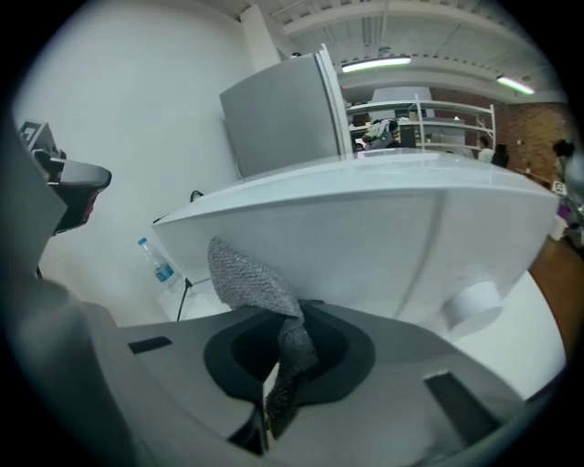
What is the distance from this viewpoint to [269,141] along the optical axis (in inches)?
22.94

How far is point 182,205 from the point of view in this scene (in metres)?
0.51

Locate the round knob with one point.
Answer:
(473,304)

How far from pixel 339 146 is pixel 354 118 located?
10.817 feet

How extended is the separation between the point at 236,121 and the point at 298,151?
36.2 centimetres

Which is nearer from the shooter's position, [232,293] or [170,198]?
[232,293]

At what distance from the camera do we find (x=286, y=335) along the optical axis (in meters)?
0.08

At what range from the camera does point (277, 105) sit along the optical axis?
19.02 inches

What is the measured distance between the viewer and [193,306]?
32.7cm

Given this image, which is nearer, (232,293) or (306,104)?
(232,293)

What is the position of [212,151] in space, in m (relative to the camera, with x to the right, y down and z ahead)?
(-0.439, -0.428, 0.628)

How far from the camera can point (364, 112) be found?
238.4cm

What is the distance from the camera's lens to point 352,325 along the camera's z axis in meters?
0.06

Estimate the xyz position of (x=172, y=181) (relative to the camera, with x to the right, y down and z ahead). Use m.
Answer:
(-0.521, -0.210, 0.468)

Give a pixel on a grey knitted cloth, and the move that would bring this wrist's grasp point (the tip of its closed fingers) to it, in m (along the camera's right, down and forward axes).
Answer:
[245, 272], offset (-0.026, -0.024, -0.015)

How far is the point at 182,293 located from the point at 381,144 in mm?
1712

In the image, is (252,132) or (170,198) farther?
(252,132)

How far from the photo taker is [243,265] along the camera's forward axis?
0.301 ft
